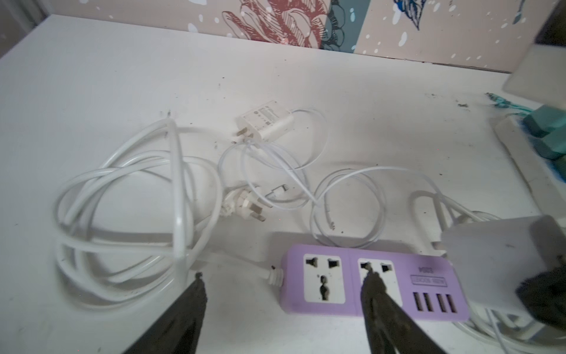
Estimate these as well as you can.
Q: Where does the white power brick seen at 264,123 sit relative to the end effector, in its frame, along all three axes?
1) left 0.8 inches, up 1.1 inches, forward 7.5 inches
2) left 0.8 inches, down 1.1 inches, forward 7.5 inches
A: 1) left 0.8 inches, up 1.1 inches, forward 7.5 inches
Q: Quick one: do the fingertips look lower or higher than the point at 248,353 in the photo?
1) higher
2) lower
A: 1) higher
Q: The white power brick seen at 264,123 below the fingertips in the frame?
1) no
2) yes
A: 1) no
